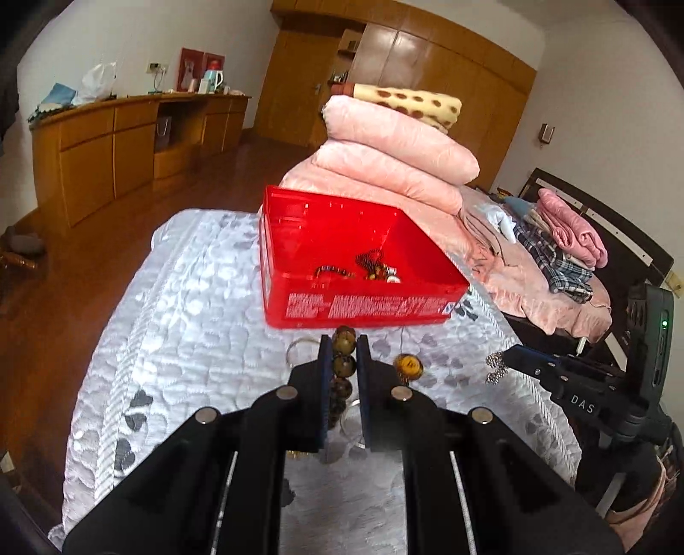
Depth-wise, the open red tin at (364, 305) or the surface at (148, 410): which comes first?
the surface at (148, 410)
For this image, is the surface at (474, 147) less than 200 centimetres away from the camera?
no
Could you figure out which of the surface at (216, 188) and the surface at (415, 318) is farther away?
the surface at (216, 188)
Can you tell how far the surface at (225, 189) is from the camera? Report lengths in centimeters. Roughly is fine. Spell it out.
one hundred sixty-three centimetres
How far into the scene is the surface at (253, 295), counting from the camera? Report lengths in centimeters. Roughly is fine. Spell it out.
twenty-nine centimetres
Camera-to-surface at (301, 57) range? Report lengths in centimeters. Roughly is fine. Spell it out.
two hundred seventy-eight centimetres
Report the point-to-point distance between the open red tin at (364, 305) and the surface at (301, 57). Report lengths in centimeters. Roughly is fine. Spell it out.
four hundred twenty centimetres
